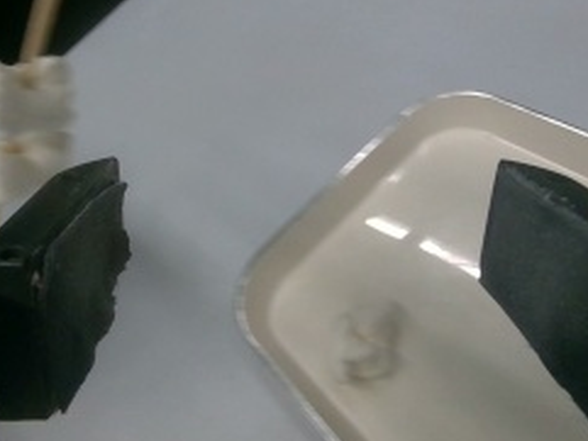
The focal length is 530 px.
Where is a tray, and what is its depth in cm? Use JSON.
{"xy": [379, 244], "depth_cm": 23.1}
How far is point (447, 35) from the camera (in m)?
0.30
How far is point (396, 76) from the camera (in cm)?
29.2
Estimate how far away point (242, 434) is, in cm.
20.7
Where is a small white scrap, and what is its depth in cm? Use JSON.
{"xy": [367, 327], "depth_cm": 20.9}
